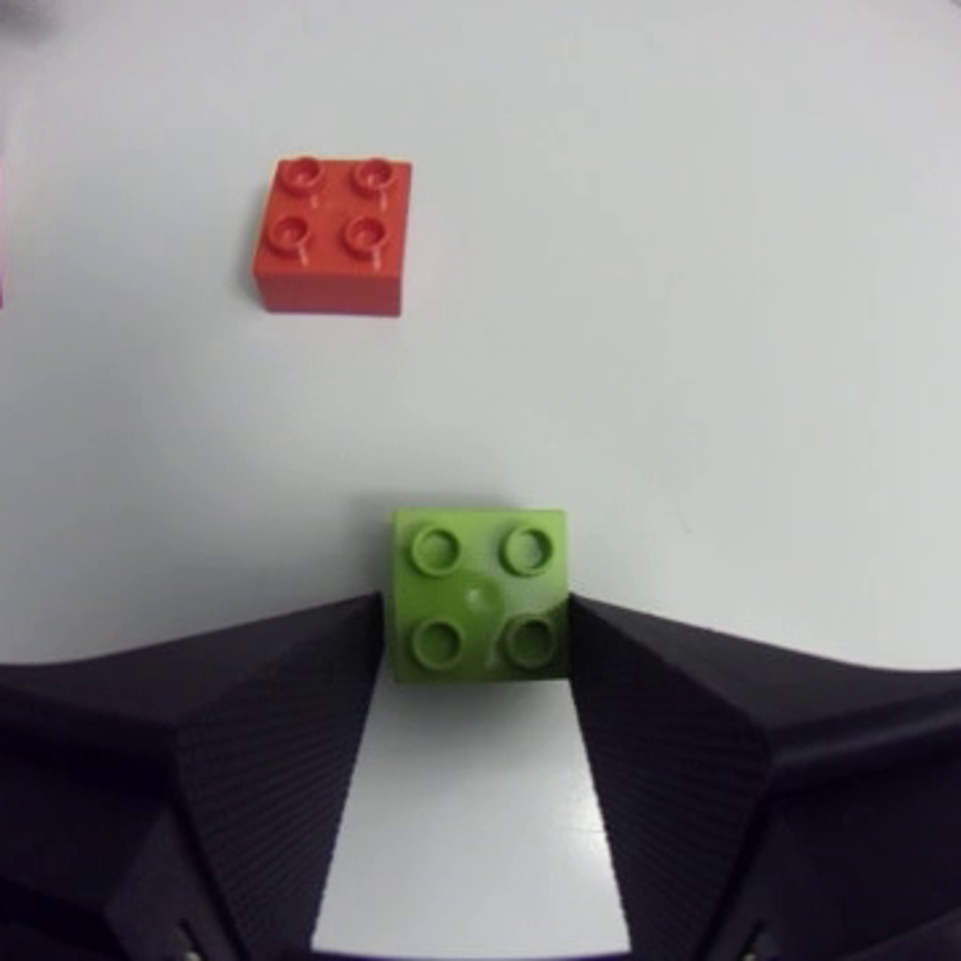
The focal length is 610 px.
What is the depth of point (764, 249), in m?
0.15
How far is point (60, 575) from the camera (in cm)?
11.0
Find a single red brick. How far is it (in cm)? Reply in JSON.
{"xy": [335, 228], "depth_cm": 11.8}
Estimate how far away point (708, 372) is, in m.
0.14
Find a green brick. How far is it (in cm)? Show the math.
Position in the image: (481, 593)
Edge pixels: (385, 595), (567, 595)
Size in pixels = 567 - 385 = 182 px
True size ≈ 3.0 cm
Depth = focal length · true size / size in pixels = 610 · 3.0 / 182 = 10.1 cm
